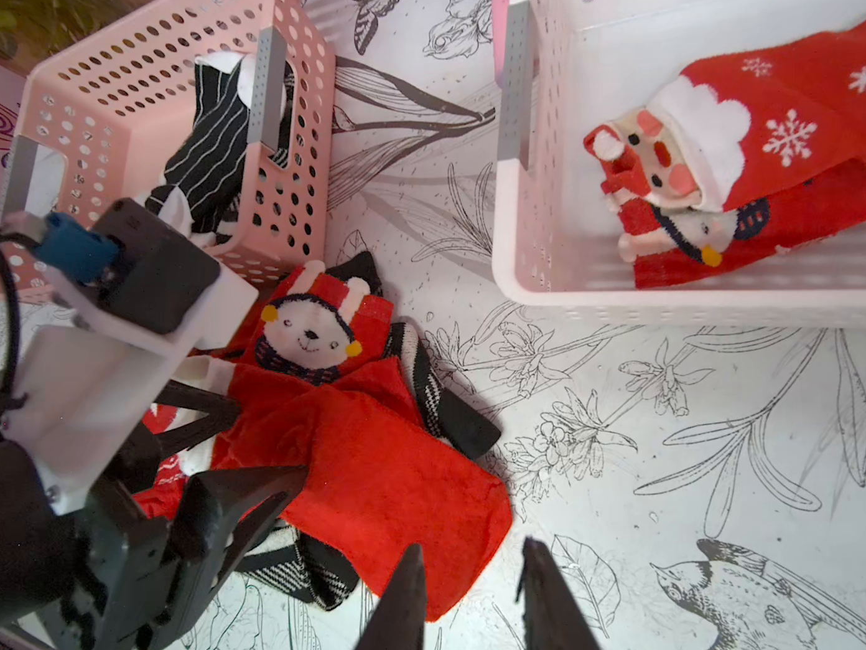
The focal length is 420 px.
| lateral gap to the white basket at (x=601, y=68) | Right by 8.2 cm |
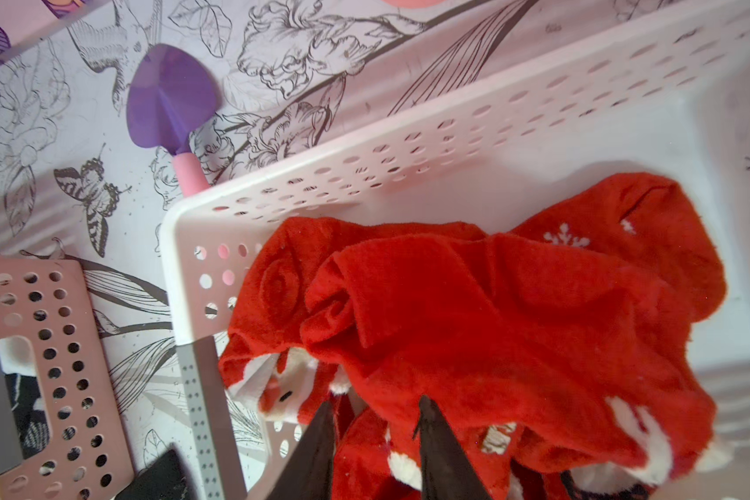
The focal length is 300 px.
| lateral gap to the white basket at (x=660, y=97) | Right by 15.1 cm |
